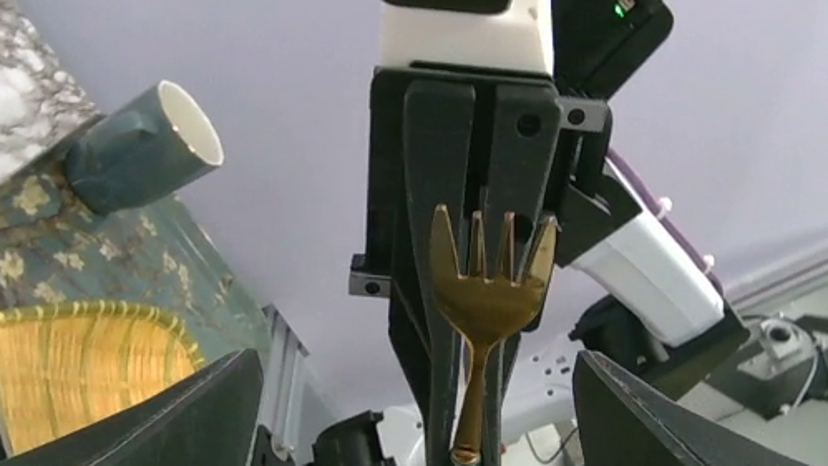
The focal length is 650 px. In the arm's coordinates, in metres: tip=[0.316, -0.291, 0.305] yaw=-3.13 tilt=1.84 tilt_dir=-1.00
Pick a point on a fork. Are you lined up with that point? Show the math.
Fork: pixel (488, 292)
Spot straight below the gripper: below the picture
Offset right in the picture ~ 0.002 m
Offset up in the picture ~ 0.033 m
Picture right, in the arm's axes = (cos(yaw), sin(yaw)) = (cos(-3.13), sin(-3.13)) = (-1.000, -0.012)
Picture up, in the arm's axes = (-sin(yaw), cos(yaw)) = (0.012, -1.000)
Move = offset right * picture right + offset up * picture up = 0.002 * (-1.000, -0.012) + 0.033 * (0.012, -1.000) = (-0.002, -0.033) m
Goal = tip + move = (0.316, -0.291) + (-0.002, -0.033) = (0.314, -0.324) m
Length of the move = sqrt((-0.002)**2 + (-0.033)**2) = 0.033 m
Lined up (within 0.02 m)? 0.033 >= 0.02, so no
